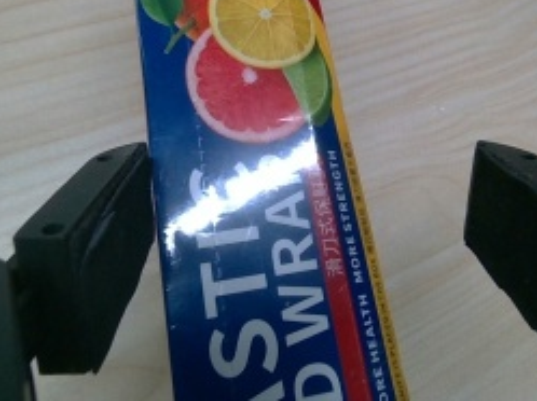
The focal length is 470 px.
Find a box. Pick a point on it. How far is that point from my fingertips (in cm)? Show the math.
Where the fingertips would meet: at (305, 173), depth ≈ 11.4 cm
Box: at (279, 324), depth ≈ 8.0 cm
Forward = object depth − fingertip depth = 8.0 − 11.4 = -3.4 cm
Right of the fingertips ≈ -0.7 cm
Down from the fingertips ≈ 2.4 cm
Distance = √(forward² + right² + down²) = √((-3.4)² + (-0.7)² + 2.4²) = 4.2 cm
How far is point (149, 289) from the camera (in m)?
0.14
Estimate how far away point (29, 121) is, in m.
0.15
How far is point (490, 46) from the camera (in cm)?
20.6
